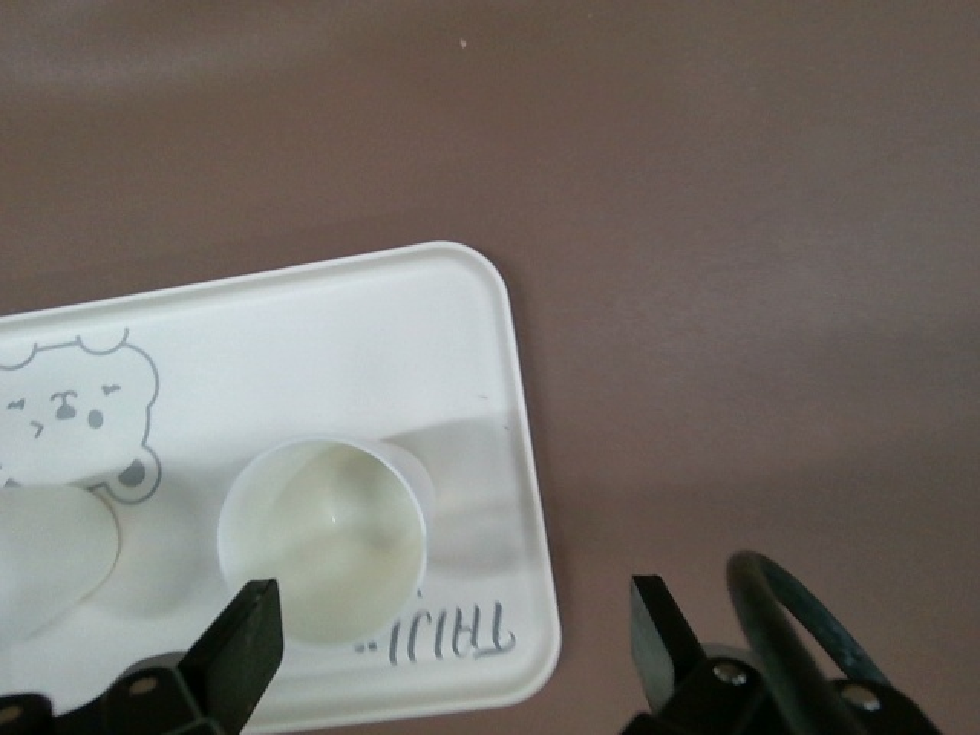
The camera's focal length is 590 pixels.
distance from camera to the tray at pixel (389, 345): 29.4 cm.
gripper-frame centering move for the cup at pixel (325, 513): 7.0 cm left, then 2.5 cm down.
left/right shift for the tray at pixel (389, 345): 3.9 cm left.
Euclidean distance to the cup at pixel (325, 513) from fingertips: 14.5 cm.
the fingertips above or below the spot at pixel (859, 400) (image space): Below.
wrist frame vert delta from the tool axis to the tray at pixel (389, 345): 5.6 cm up.
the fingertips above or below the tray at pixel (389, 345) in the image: Below.
